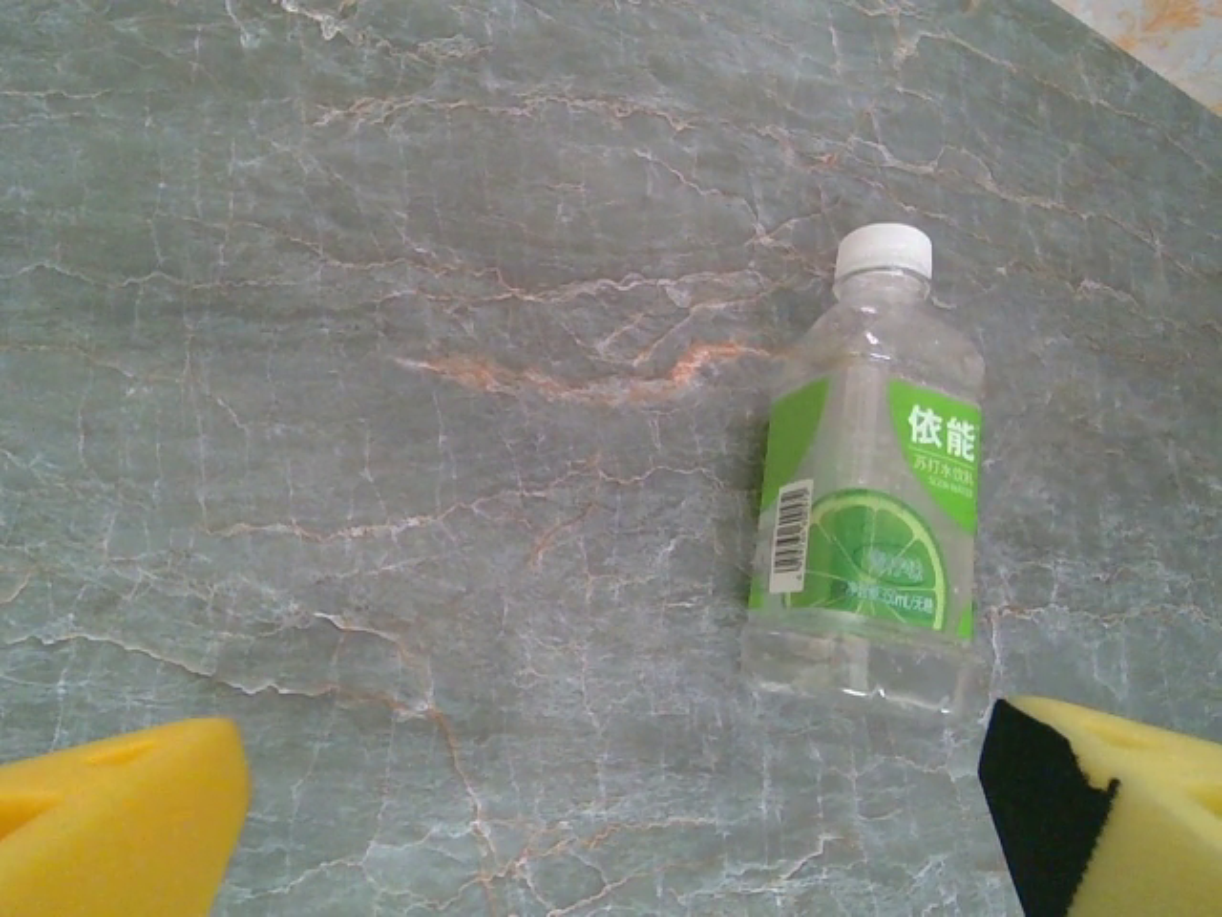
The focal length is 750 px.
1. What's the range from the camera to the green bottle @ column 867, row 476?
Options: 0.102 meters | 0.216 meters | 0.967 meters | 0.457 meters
0.216 meters
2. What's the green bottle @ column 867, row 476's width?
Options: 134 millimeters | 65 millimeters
65 millimeters
